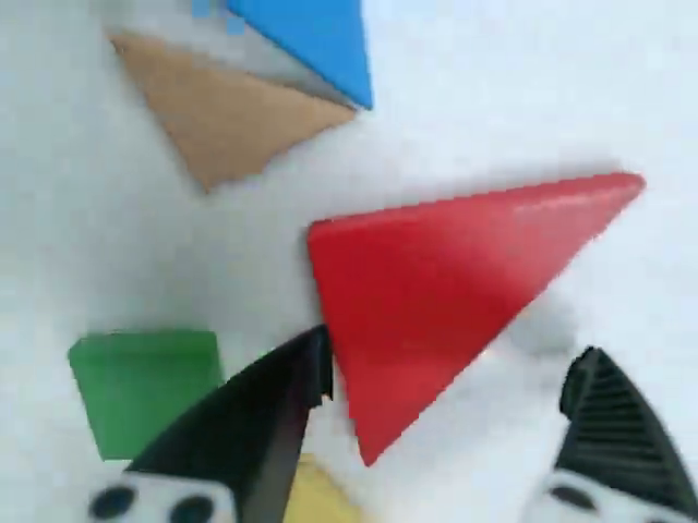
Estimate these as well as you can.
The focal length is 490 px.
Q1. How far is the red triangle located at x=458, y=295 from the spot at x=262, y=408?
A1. Looks like 4.9 centimeters.

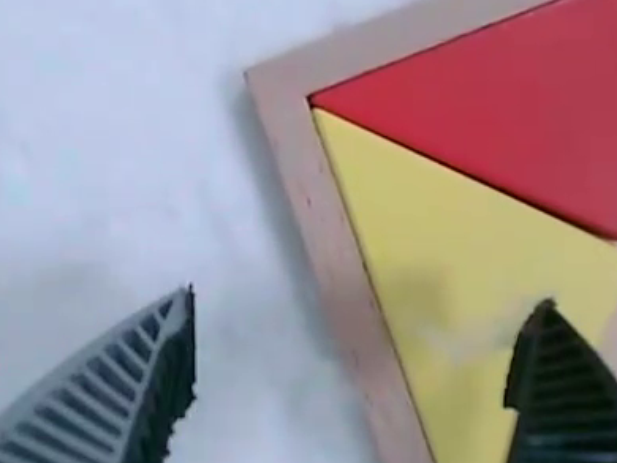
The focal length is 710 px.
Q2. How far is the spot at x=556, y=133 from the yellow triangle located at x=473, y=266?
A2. Looks like 2.9 centimeters.

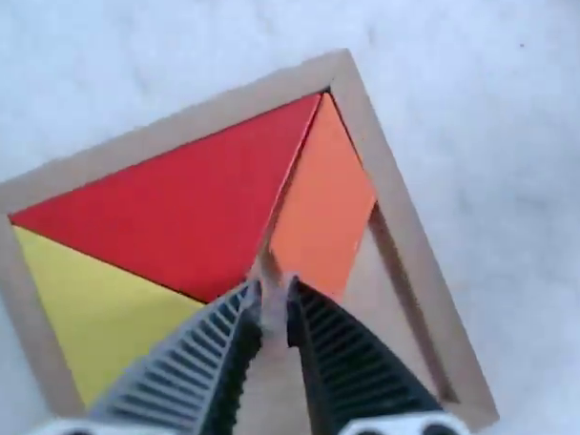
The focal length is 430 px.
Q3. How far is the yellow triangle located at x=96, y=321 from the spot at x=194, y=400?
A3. Looks like 5.9 centimeters.

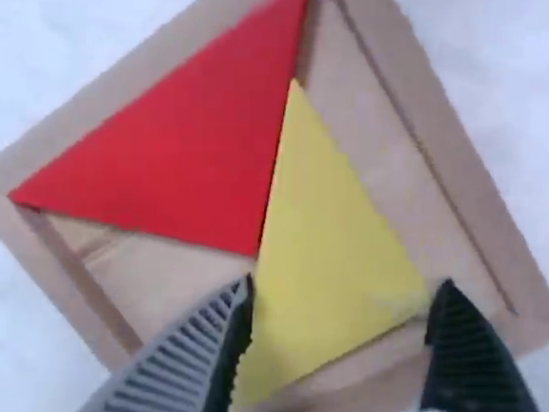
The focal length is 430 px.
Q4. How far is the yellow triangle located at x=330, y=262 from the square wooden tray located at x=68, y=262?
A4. Looks like 7.5 centimeters.

